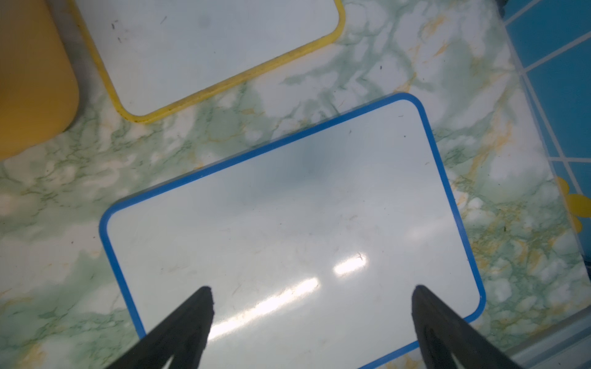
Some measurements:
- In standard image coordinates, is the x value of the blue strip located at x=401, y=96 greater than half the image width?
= yes
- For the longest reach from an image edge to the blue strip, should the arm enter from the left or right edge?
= left
